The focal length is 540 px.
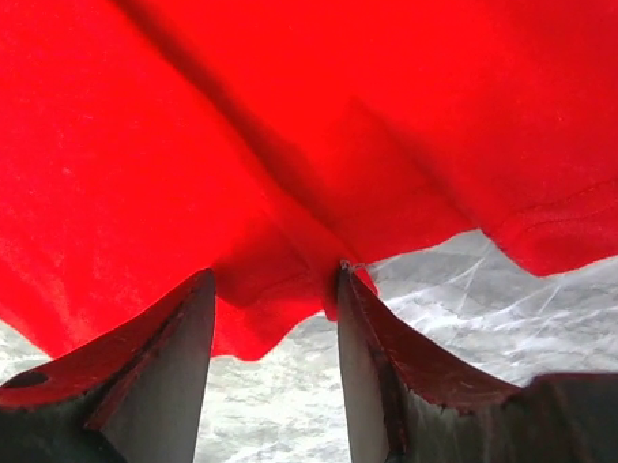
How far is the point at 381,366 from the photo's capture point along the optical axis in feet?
0.27

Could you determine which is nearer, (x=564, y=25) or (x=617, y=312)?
(x=564, y=25)

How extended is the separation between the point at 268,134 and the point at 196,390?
62 mm

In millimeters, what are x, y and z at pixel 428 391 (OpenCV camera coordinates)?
(15, 21, 70)

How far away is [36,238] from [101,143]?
48 mm

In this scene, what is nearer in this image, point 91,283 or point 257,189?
point 257,189

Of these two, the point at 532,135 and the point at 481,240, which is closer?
the point at 532,135

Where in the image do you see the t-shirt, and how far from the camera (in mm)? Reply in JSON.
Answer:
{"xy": [256, 97], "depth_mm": 118}

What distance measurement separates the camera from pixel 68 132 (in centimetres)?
13.0

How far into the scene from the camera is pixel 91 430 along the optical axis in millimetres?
62

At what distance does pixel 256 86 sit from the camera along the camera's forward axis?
0.12m

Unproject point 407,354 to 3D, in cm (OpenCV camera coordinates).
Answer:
(1.6, 2.0, 8.9)

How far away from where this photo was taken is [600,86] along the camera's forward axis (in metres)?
0.10

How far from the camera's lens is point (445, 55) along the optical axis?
105 mm

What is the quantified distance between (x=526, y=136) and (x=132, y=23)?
86 millimetres

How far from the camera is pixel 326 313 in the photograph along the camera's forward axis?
0.544ft

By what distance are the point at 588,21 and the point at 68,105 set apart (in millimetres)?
112

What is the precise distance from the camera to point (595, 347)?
0.550 feet
